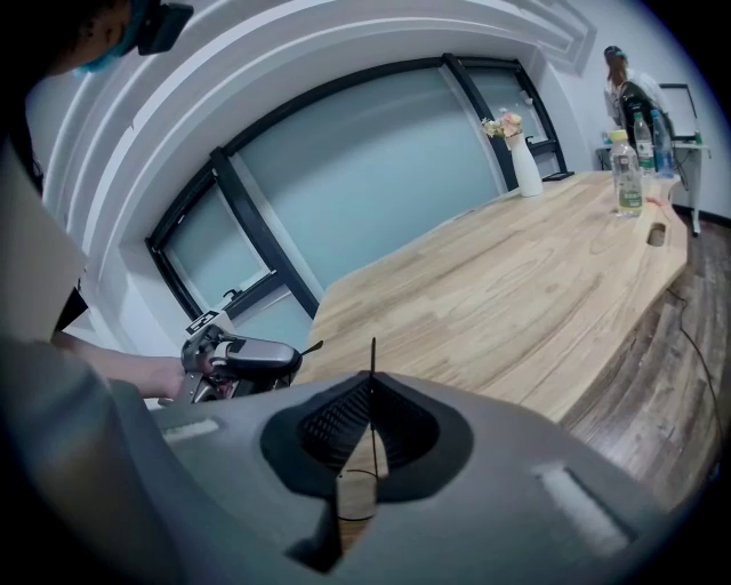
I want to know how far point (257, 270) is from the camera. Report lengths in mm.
1080mm.

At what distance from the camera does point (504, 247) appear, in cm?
31.6cm.

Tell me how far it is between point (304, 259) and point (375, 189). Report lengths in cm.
63.9cm.

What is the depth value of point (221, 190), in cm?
80.3cm.

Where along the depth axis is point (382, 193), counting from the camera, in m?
1.005m.

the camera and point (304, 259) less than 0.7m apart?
No.

